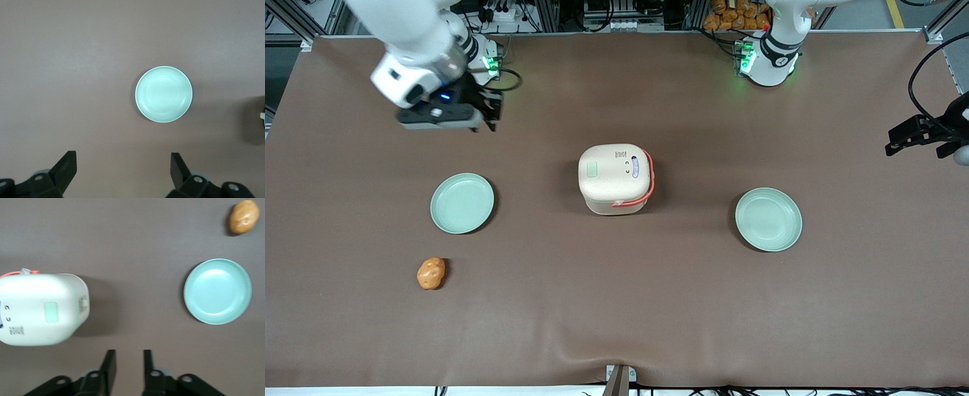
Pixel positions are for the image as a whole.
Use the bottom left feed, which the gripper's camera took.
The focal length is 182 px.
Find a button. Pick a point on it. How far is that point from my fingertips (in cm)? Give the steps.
Where the fingertips would meet: at (131, 354), depth ≈ 15.5 cm
Button: at (51, 311), depth ≈ 38.2 cm
Forward = object depth - fingertip depth = 38.2 - 15.5 = 22.7 cm
Right of the fingertips ≈ -18.3 cm
Down from the fingertips ≈ -1.3 cm
Total distance = sqrt(forward^2 + right^2 + down^2) = sqrt(22.7^2 + (-18.3)^2 + (-1.3)^2) = 29.2 cm
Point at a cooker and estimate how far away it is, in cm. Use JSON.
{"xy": [37, 308], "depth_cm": 37.8}
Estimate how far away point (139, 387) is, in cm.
59.6
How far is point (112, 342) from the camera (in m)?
0.58
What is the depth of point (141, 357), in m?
0.58
